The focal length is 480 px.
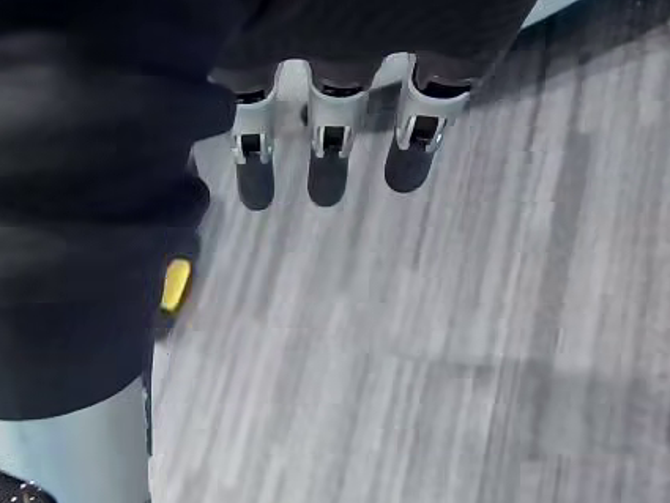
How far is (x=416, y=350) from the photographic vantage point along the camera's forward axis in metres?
0.718

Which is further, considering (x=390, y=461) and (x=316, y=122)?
(x=390, y=461)

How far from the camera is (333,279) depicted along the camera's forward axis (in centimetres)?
86.2

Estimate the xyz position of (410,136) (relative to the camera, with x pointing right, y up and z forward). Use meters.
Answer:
(0.022, 0.035, 0.155)

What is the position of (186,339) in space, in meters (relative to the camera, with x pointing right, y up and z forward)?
(-0.334, -0.198, 1.026)

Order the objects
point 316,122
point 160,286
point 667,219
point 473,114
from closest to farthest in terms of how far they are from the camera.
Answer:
point 160,286 < point 316,122 < point 667,219 < point 473,114

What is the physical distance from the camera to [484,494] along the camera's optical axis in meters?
0.590

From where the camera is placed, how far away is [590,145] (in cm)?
71.1

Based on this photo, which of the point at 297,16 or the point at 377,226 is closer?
the point at 297,16

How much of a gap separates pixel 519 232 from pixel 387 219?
0.214 m

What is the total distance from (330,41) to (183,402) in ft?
3.238

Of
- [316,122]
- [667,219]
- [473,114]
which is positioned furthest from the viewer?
[473,114]

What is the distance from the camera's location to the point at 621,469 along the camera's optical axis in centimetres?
53.8

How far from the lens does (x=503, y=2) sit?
0.268 ft

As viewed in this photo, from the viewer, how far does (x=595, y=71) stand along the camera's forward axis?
752 mm

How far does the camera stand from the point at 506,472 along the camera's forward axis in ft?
1.936

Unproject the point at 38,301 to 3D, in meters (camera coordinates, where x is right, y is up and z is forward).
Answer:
(-0.029, -0.005, 0.043)

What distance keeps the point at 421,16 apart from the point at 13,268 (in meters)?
0.068

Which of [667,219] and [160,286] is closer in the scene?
[160,286]

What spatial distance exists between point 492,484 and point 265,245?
1.990ft

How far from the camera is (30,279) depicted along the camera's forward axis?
4.1 centimetres

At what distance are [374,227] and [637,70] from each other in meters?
0.401

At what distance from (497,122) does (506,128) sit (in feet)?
0.070
